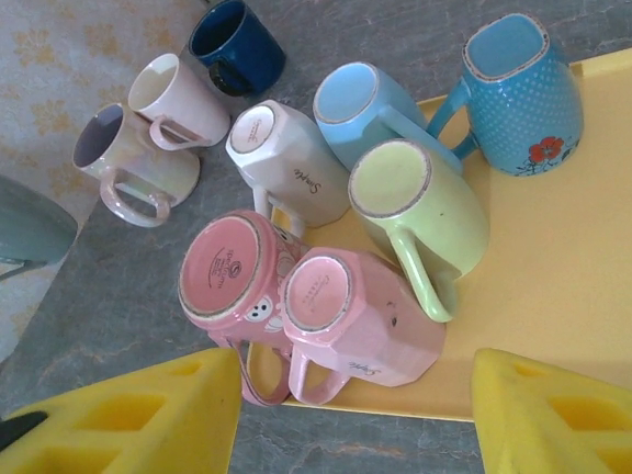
<question>If this image were spun half a turn, would the gripper appear right of the lilac-lined mug?</question>
<answer>no</answer>
<question>Sorting detections by x ascending, would the lilac-lined mug come before or after an object sitting exactly at the image centre?</question>
<answer>before</answer>
